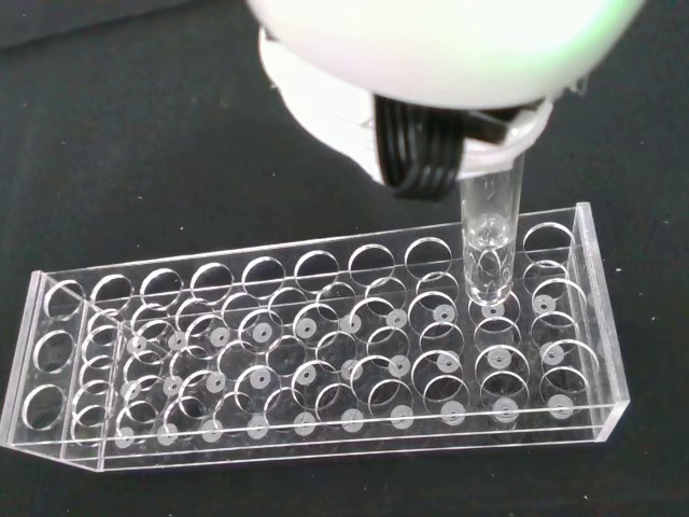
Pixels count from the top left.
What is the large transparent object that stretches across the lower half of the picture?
A clear test tube rack
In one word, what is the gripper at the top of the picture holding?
Tube
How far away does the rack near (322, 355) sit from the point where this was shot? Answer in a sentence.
In this image, the depth of the rack near (322, 355) is roughly 33.1 centimeters.
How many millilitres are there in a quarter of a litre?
There are 250 millilitres in a quarter of a litre.
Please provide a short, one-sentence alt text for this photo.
A robotic gripper holds a clear test tube containing liquid over a transparent rack on a black surface.
